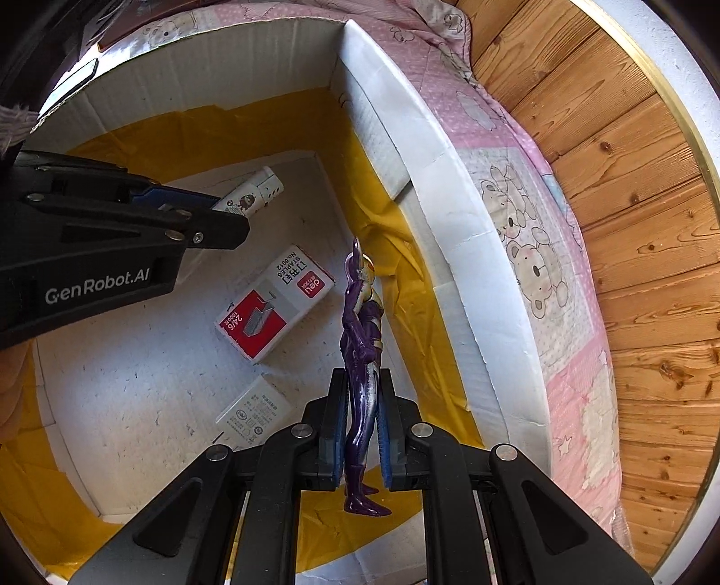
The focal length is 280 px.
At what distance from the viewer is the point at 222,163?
6.09 inches

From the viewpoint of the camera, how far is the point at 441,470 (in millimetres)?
61

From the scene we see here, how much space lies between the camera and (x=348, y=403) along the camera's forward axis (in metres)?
0.102

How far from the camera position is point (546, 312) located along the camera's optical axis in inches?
9.12

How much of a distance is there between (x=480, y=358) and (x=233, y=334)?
130 mm

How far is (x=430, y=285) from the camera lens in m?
0.112

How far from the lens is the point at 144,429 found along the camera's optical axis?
0.135 metres

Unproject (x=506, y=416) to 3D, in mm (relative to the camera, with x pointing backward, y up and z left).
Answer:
(-87, -42, -55)

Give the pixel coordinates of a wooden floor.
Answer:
[630,224]

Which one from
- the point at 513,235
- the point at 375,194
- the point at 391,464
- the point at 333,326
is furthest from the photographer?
the point at 513,235

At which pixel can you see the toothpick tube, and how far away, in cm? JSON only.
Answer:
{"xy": [257, 193], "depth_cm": 13.5}

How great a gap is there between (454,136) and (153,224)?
0.278 meters

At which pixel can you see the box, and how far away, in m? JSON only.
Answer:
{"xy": [450, 215], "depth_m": 0.080}

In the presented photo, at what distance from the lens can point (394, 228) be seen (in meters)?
0.122

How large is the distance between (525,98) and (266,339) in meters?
0.397

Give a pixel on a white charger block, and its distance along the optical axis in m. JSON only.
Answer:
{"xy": [257, 410], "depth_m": 0.141}

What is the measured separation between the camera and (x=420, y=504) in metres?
0.099

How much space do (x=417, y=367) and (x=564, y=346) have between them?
20.4 cm

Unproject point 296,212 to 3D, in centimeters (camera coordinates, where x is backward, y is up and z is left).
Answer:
(-18.0, 6.4, 4.3)

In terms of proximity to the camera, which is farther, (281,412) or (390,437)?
(281,412)

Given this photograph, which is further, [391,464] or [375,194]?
[375,194]
